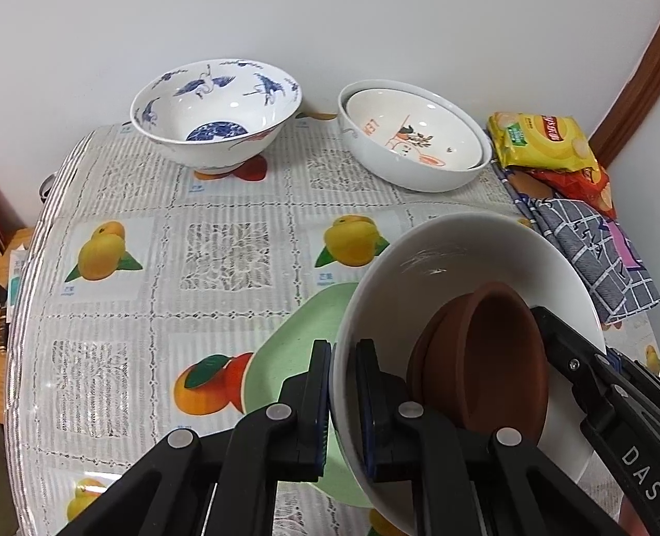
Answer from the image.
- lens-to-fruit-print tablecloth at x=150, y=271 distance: 9.9 inches.
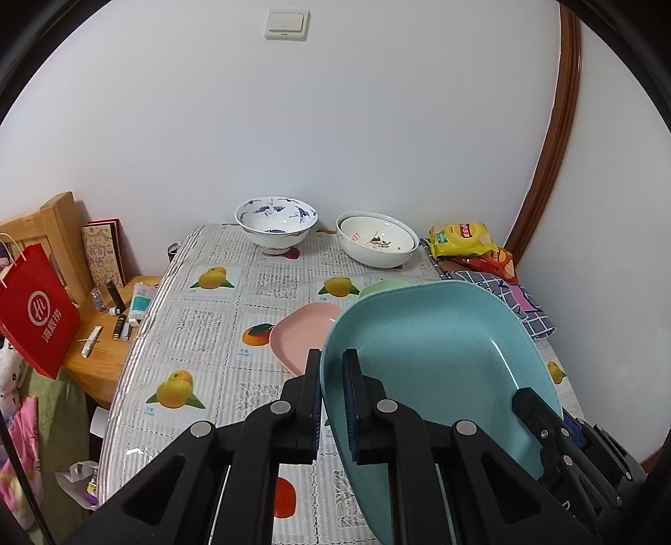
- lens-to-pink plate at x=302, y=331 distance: 15.9 inches.
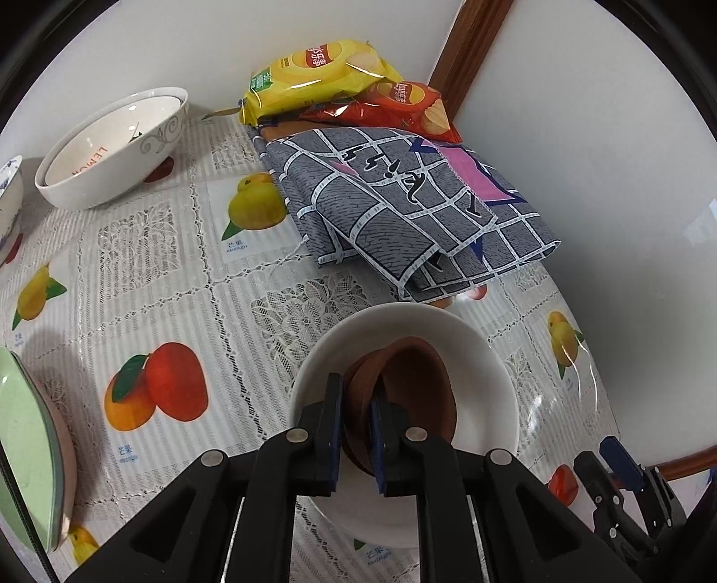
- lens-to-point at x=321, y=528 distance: 5.0 inches.
